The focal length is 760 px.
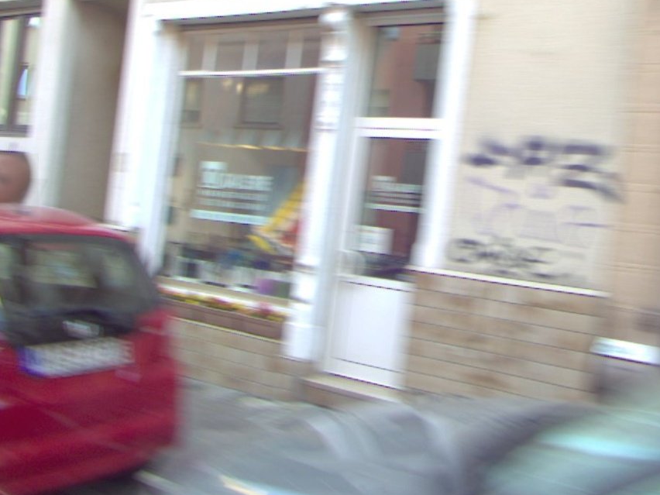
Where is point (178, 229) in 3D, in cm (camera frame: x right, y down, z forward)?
(-163, -19, 859)

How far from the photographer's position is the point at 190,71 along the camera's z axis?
8.04 metres

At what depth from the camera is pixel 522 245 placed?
543 centimetres

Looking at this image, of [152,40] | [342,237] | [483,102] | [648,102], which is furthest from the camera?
[152,40]

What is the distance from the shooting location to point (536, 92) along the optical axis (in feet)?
17.9

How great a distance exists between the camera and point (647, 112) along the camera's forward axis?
497cm

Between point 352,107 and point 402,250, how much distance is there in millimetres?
4777

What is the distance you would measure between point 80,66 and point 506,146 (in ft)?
18.6

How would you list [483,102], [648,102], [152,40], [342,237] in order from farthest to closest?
1. [152,40]
2. [342,237]
3. [483,102]
4. [648,102]

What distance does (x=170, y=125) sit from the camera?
26.7 feet

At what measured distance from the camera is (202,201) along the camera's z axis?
29.5 feet

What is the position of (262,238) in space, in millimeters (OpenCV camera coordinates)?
(-721, -95, 8578)

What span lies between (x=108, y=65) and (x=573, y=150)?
6.21 m

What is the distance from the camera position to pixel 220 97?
9.12 metres

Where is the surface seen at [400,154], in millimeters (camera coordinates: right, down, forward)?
(1110, -1368, 11715)

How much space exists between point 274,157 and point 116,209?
2.38 m

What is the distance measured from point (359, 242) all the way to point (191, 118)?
2.88 meters

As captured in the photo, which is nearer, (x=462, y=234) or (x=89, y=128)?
(x=462, y=234)

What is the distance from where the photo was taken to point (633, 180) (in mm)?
4969

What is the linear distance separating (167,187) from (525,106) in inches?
160

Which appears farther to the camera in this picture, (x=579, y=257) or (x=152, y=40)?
(x=152, y=40)

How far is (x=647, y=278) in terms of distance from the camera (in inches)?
192

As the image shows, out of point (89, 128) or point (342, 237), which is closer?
point (342, 237)
